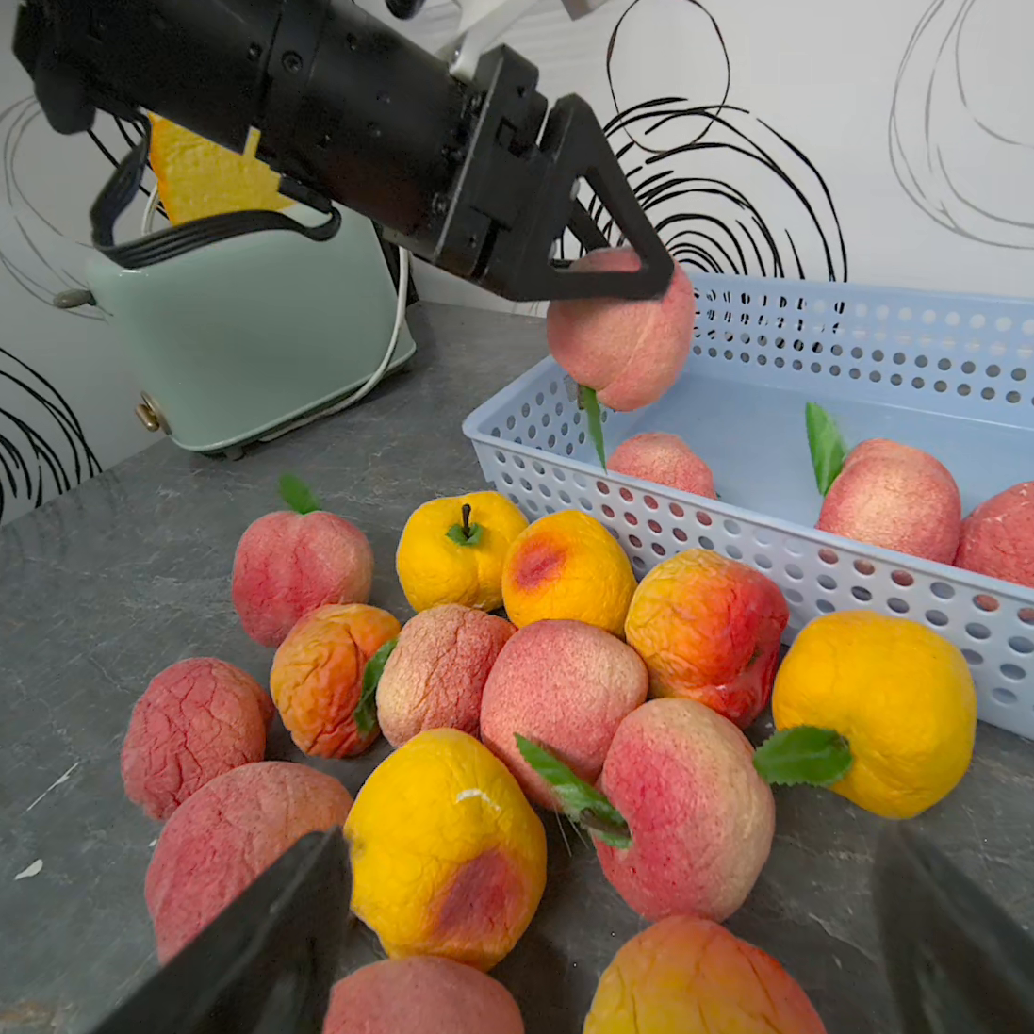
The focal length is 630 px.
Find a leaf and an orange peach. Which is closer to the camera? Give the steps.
Leaf: at (588, 808), depth ≈ 21.6 cm
Orange peach: at (319, 666), depth ≈ 28.6 cm
Depths: 21.6 < 28.6
Answer: leaf
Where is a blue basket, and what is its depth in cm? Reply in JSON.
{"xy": [1028, 387], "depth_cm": 41.2}
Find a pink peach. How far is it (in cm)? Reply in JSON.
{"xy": [620, 344], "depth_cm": 27.2}
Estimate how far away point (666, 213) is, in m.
0.627
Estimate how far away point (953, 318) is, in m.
0.419
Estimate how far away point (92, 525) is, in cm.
51.5
